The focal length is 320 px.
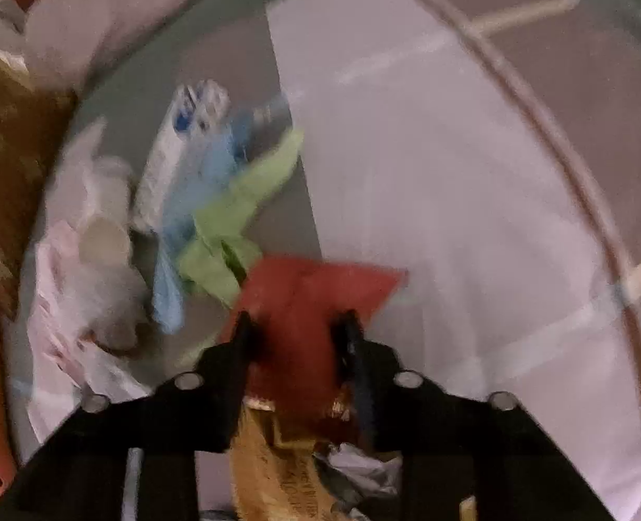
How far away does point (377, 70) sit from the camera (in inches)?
7.86

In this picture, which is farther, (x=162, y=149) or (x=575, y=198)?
(x=162, y=149)

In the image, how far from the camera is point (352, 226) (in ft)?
0.572

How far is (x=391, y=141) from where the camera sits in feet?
0.591

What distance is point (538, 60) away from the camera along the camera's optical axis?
6.05 inches

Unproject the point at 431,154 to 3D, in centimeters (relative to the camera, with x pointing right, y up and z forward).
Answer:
(6.4, 5.9, 16.8)

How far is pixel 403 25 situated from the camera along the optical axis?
20.5cm

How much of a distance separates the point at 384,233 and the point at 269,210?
2.91 inches

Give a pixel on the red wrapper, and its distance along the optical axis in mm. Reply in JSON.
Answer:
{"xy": [304, 296], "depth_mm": 118}

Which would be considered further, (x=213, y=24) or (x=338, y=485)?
(x=213, y=24)

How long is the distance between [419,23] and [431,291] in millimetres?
212

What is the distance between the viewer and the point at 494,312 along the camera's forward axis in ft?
0.441

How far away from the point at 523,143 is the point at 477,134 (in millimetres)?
29

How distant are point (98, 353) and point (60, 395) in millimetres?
158

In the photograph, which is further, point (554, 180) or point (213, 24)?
point (213, 24)

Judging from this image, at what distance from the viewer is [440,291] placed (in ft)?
0.485

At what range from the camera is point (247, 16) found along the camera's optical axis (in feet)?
0.987

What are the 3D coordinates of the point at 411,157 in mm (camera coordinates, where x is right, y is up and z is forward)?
(53, 58, 172)
